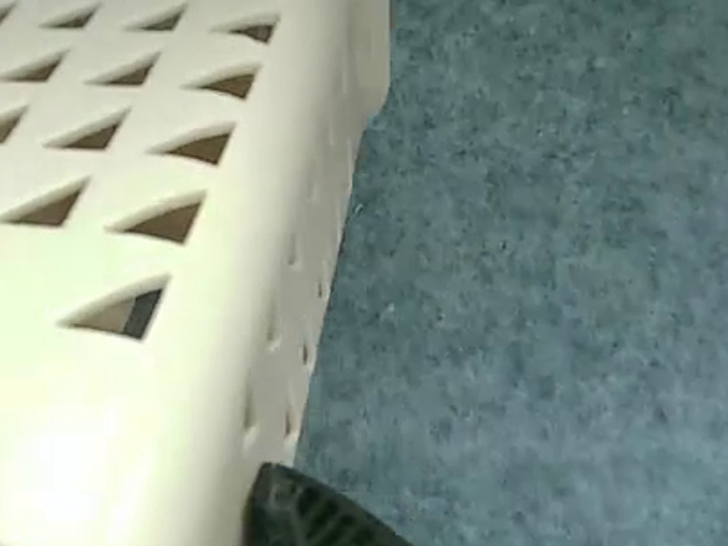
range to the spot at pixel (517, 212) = 252mm
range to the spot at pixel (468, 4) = 264mm
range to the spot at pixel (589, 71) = 263mm
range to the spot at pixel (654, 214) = 255mm
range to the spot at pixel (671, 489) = 241mm
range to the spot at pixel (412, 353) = 242mm
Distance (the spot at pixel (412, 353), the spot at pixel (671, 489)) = 83mm
